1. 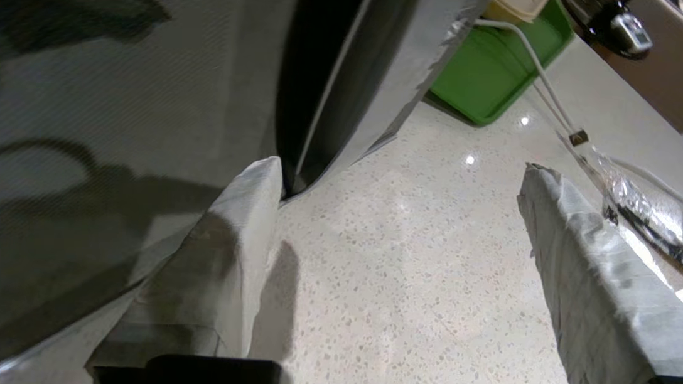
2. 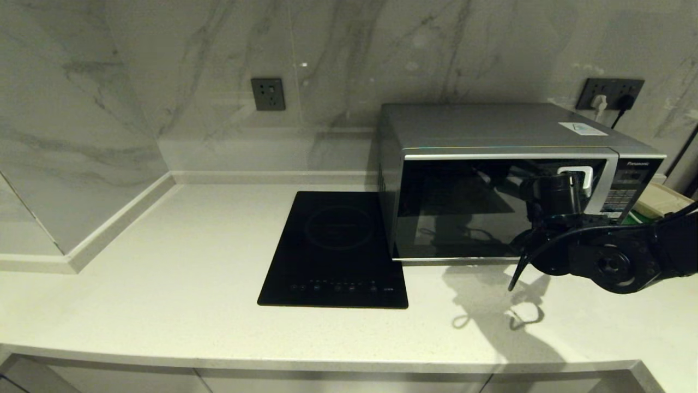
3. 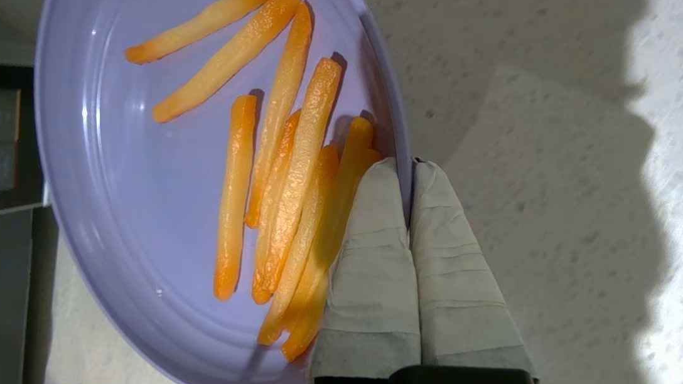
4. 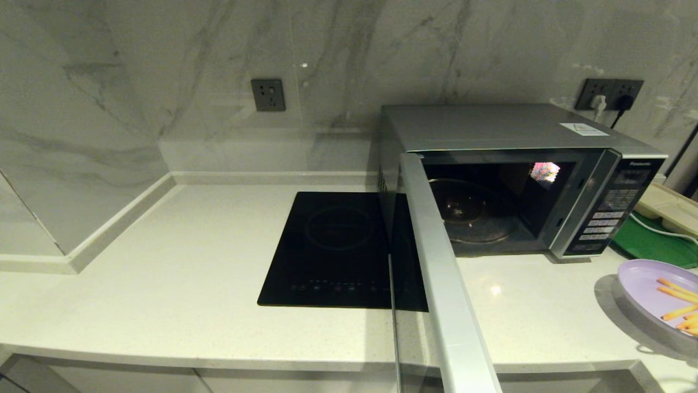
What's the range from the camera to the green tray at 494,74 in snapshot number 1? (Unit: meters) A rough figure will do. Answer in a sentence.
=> The green tray at 494,74 in snapshot number 1 lies at roughly 0.49 m from the camera.
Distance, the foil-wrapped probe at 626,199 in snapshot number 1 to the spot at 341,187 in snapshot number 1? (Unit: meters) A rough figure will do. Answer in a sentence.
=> The distance separating the foil-wrapped probe at 626,199 in snapshot number 1 and the spot at 341,187 in snapshot number 1 is roughly 0.38 m.
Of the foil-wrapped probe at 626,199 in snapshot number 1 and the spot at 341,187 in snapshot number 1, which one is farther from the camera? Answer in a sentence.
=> In terms of distance to the camera, between the spot at 341,187 in snapshot number 1 and the foil-wrapped probe at 626,199 in snapshot number 1 the larger belongs to the foil-wrapped probe at 626,199 in snapshot number 1.
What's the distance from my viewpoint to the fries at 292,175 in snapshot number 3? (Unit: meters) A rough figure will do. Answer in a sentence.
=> The camera sees the fries at 292,175 in snapshot number 3 at a depth of 0.15 m.
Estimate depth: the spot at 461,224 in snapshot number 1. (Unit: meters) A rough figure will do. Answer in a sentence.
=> The spot at 461,224 in snapshot number 1 appears at a camera distance of 0.35 m.
